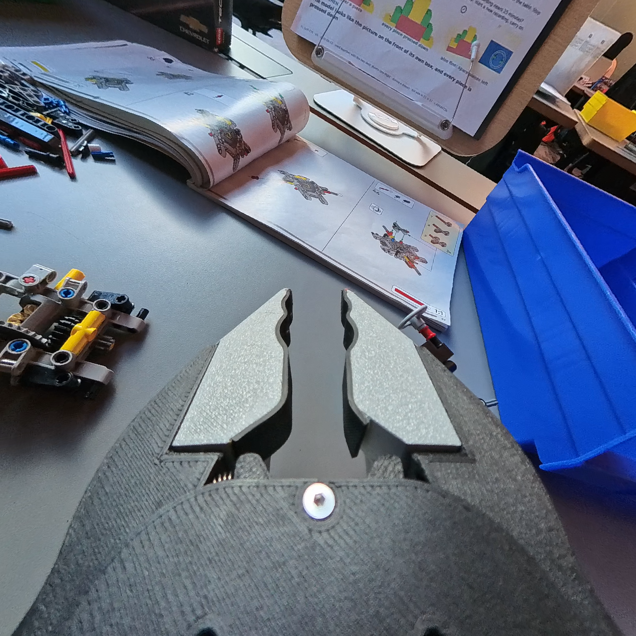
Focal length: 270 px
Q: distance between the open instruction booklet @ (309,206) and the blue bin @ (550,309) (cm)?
Around 22.4 centimetres, point to point.
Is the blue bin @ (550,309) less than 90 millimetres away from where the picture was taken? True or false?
False
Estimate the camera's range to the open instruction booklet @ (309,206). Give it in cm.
It's 27.6 centimetres away.
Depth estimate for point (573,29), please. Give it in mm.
I'd estimate 310 millimetres.
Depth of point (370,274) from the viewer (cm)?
Approximately 24.9 centimetres.
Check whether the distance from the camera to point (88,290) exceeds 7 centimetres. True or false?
True
